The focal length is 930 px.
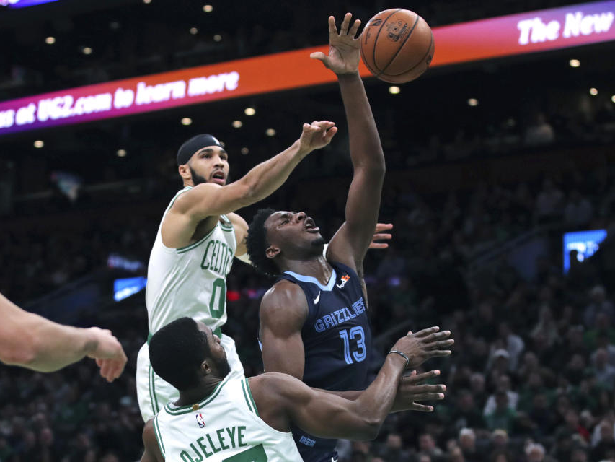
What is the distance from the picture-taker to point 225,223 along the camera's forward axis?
19.2 feet

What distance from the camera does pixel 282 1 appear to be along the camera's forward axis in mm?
20808

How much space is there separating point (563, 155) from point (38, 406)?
33.9 feet

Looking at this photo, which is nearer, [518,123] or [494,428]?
[494,428]

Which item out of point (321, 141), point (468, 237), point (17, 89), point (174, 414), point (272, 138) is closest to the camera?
point (174, 414)

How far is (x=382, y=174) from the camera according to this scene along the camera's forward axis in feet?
15.8

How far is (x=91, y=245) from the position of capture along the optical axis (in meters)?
20.6

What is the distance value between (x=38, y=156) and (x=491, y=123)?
1215cm

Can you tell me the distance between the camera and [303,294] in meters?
4.35

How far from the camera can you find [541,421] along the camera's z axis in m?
10.5

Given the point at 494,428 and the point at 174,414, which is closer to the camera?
the point at 174,414

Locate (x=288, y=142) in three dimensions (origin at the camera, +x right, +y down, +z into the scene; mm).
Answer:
(-458, -2079, 21806)

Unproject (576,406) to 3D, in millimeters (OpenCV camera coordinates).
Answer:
(3099, 2023, 10626)

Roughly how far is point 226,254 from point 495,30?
32.2 ft

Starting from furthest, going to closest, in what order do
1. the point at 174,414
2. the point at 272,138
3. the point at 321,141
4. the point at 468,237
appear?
the point at 272,138
the point at 468,237
the point at 321,141
the point at 174,414

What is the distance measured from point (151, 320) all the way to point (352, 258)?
1543 mm

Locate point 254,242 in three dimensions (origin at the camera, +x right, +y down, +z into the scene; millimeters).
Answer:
(-273, 57, 4739)

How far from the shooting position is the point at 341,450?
1127 cm

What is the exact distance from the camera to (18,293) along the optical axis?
20050 mm

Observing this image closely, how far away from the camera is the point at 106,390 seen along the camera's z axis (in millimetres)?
15067

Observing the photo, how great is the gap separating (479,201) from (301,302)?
12509 millimetres

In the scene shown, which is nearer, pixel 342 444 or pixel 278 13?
pixel 342 444

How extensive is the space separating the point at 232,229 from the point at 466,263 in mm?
9541
